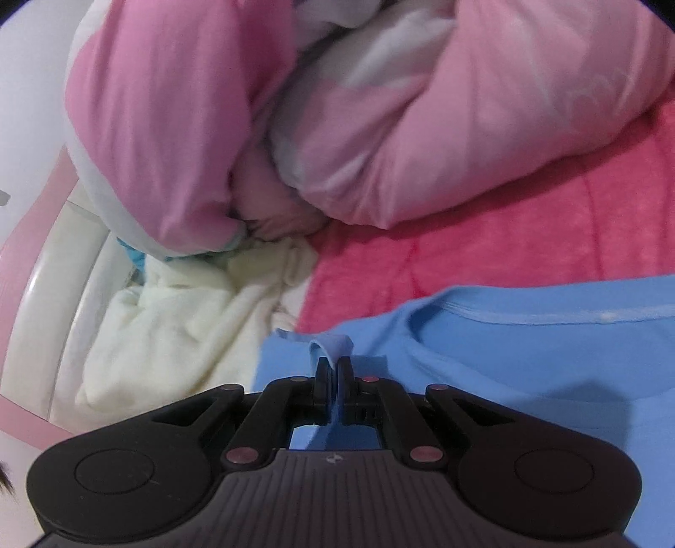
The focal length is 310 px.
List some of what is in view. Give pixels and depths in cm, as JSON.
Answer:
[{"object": "rolled pink quilt", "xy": [422, 127], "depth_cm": 16.5}, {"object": "cream blanket", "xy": [182, 312], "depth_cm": 29.2}, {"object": "pink bedspread", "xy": [485, 249], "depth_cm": 17.7}, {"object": "collar", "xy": [527, 316], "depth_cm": 14.4}]

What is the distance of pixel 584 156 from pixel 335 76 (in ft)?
0.554

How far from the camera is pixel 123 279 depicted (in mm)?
726

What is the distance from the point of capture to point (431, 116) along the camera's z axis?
0.158 meters

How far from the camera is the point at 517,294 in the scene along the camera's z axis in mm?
152

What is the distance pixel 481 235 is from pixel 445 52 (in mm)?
116

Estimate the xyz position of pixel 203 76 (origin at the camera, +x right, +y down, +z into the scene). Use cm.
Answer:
(-7.5, -12.2, 13.7)

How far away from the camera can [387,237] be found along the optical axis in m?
0.240

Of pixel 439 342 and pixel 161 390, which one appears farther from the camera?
pixel 161 390

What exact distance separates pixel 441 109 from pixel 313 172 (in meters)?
0.100

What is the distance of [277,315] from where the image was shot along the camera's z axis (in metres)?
0.280

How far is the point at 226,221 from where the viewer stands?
265mm

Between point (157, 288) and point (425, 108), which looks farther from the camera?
point (157, 288)

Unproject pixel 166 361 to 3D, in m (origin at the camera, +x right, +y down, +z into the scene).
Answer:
(-0.154, 0.063, 0.253)

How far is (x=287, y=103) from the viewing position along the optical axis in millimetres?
186

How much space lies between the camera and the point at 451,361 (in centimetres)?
16.1

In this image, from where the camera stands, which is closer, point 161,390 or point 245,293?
point 161,390

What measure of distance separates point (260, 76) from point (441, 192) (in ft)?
0.457
